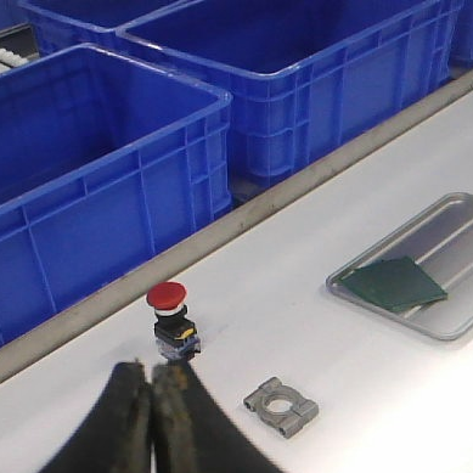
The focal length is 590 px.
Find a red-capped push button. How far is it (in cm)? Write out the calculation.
Position in the image: (168, 294)
Edges: (146, 296), (185, 296)
Size in the image = 185 − 146 = 39 px
Physical size ≈ 3.7 cm
Depth = focal length × physical size ÷ size in the image = 590 × 3.7 ÷ 39 = 56.0 cm
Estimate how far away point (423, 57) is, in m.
0.874
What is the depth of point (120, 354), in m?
0.619
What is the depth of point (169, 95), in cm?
75.9
